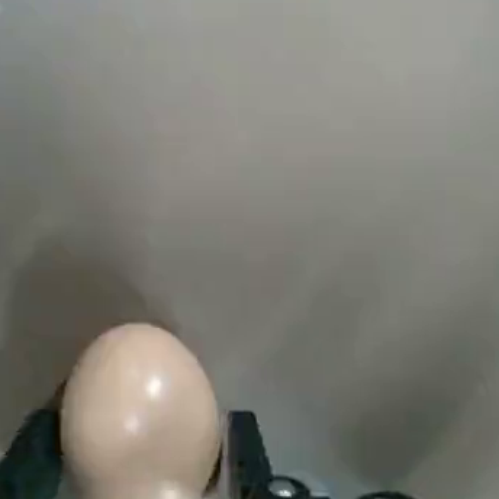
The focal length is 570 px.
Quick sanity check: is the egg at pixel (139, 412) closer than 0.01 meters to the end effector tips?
no
